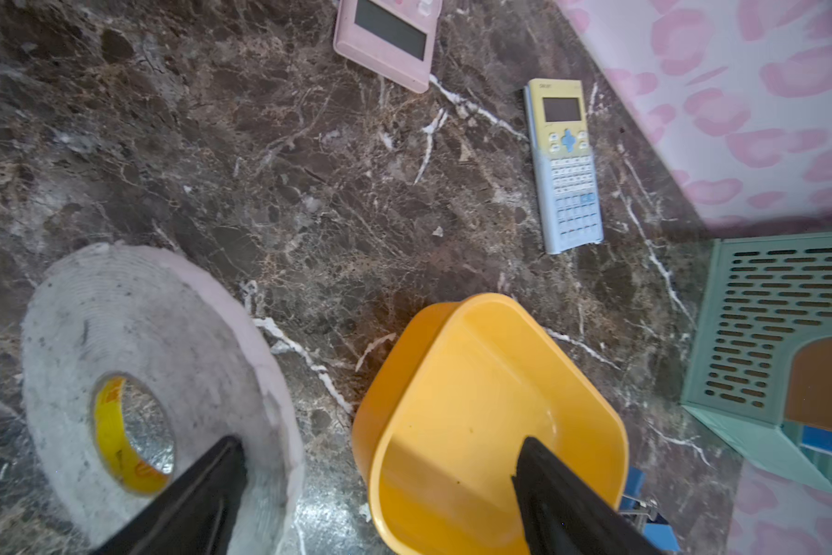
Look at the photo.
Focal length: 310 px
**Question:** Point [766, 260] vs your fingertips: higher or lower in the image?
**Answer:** higher

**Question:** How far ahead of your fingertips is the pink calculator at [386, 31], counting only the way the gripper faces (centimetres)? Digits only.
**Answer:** 22.4

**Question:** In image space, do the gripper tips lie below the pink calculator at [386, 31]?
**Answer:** yes

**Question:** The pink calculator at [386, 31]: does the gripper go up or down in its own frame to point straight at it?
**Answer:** up

